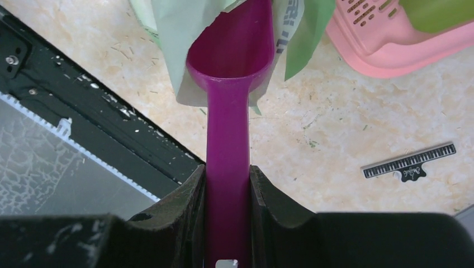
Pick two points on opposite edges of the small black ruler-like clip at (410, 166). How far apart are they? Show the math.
Physical size ≈ 4.5 cm
Edges: (407, 154), (414, 180)
Apparent size = √((414 - 407)² + (180 - 154)²) = 27 px
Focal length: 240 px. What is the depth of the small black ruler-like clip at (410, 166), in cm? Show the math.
Distance = focal length · physical size / apparent size = 240 · 4.5 / 27 = 40.0 cm
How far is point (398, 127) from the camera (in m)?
0.390
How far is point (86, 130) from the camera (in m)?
0.408
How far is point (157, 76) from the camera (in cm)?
37.1
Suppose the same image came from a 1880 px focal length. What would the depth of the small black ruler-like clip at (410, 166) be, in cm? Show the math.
Distance = focal length · physical size / apparent size = 1880 · 4.5 / 27 = 313.3 cm
